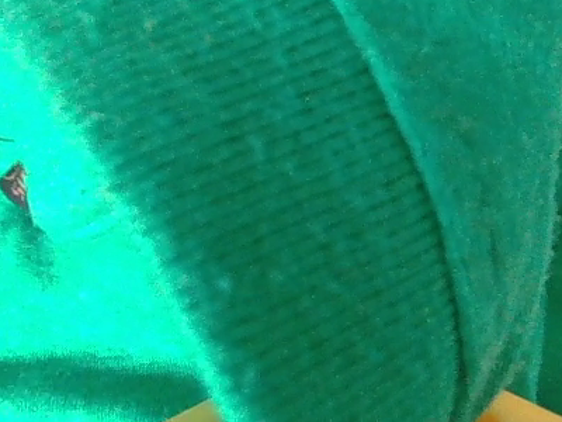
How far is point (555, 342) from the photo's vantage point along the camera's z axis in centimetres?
13.9

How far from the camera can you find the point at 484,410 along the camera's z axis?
68mm

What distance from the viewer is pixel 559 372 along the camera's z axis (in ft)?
0.452

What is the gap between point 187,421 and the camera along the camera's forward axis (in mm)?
73
